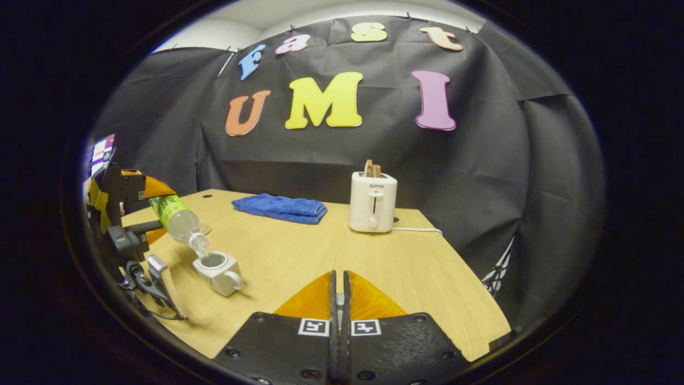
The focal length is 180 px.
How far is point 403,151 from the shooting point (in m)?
0.624

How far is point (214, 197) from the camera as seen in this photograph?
2.384 ft

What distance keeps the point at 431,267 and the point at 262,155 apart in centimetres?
85.1

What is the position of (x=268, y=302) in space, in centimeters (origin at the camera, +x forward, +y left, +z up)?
(19.1, 11.1, -18.4)

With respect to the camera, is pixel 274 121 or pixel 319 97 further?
pixel 274 121

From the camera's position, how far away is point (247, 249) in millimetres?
341

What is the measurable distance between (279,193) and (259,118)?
472 mm

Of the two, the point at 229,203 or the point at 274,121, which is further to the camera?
the point at 274,121

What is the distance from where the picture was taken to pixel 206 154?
0.887 m

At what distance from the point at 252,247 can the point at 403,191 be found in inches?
23.34

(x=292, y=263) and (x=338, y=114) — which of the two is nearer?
(x=292, y=263)

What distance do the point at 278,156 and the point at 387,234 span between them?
24.24 inches

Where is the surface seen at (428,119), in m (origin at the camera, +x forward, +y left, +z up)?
(0.539, -0.323, 0.312)

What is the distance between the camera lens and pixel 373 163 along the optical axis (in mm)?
671

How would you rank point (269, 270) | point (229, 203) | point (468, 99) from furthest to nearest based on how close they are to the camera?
point (229, 203) → point (468, 99) → point (269, 270)

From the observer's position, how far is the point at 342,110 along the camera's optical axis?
0.658m

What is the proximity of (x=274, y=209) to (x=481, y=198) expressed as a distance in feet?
2.682

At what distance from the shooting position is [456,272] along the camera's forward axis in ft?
0.847

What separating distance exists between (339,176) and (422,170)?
33.9cm

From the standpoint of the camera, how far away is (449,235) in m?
0.629

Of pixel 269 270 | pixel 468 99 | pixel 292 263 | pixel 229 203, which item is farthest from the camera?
pixel 229 203

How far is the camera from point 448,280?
0.236 metres

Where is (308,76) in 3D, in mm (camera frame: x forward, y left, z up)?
(662, 167, 645)
